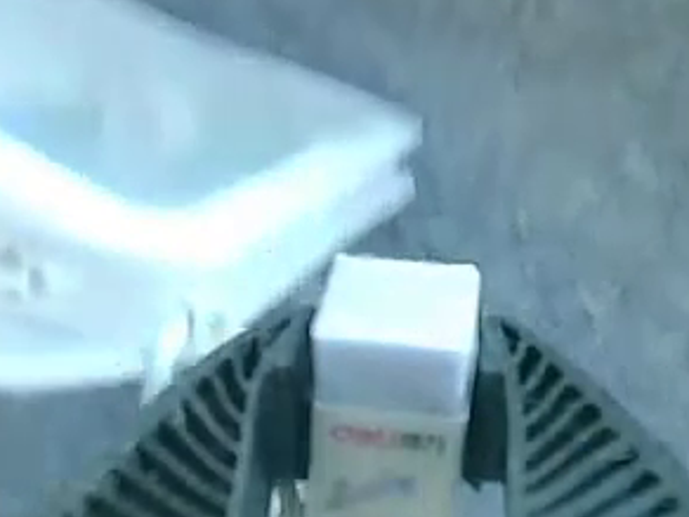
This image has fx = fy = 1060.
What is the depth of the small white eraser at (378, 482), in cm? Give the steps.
Physical size ≈ 1.7 cm
Endpoints: (308, 479), (457, 487)
Size in the image = √((457 − 308)² + (487 − 479)²) = 149 px
Depth = focal length × physical size ÷ size in the image = 1060 × 1.7 ÷ 149 = 12.1 cm
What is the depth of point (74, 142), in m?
0.338
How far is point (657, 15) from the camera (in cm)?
35.8
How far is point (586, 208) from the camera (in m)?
0.326
